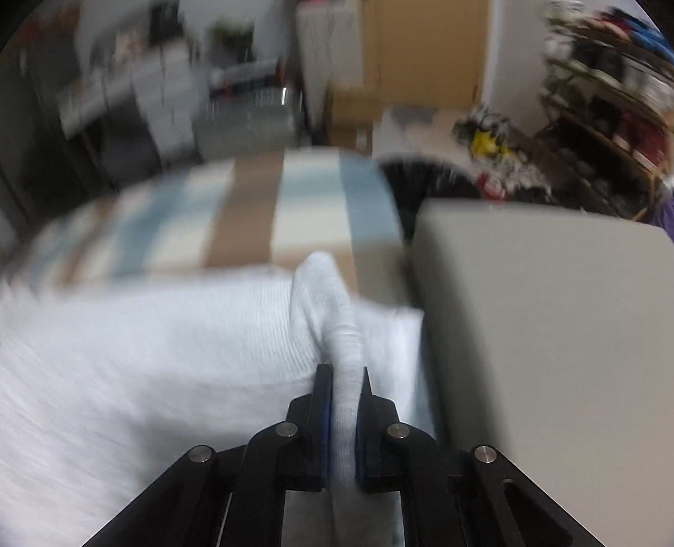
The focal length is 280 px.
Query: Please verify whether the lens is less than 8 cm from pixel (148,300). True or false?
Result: False.
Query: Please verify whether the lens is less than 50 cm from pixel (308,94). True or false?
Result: False.
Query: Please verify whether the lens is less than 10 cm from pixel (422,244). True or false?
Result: False.
